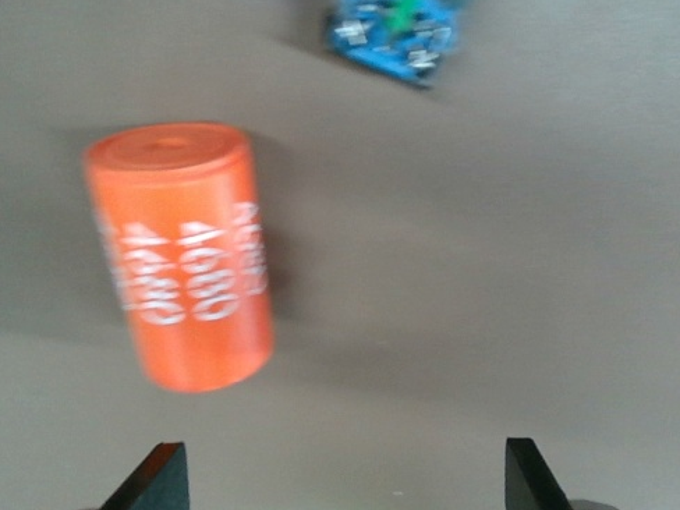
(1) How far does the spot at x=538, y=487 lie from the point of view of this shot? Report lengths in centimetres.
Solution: 11.9
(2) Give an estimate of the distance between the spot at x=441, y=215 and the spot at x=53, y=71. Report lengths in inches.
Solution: 5.6
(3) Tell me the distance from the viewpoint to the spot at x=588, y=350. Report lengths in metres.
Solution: 0.260
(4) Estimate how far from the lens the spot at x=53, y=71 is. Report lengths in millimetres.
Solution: 173
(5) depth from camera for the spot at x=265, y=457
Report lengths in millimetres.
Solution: 266
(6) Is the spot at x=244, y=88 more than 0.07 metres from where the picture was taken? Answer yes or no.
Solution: yes
